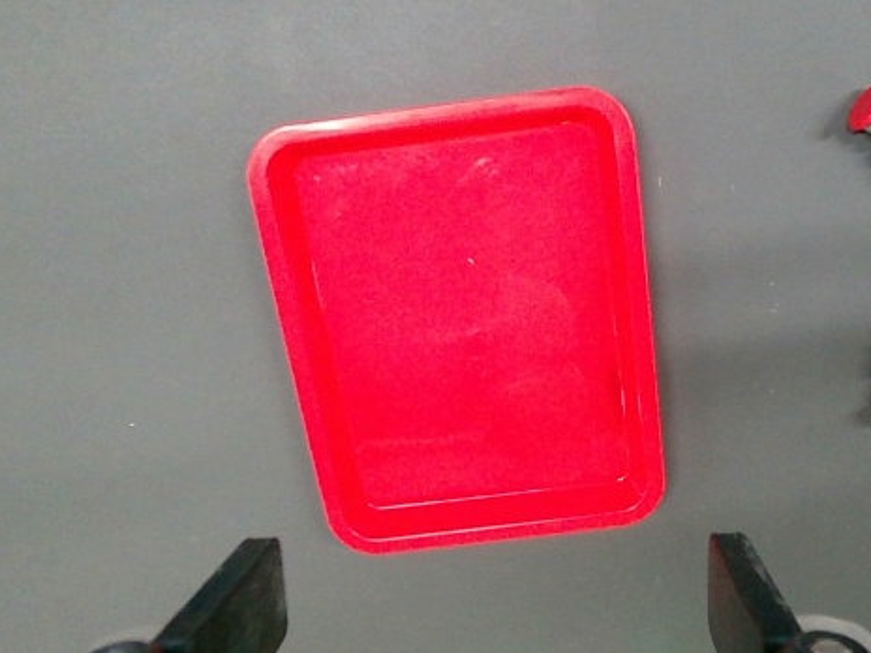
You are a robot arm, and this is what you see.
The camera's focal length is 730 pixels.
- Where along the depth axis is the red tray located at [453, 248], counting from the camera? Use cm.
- It's 53.2 centimeters away.
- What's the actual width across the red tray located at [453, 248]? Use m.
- Somewhere near 0.263 meters.
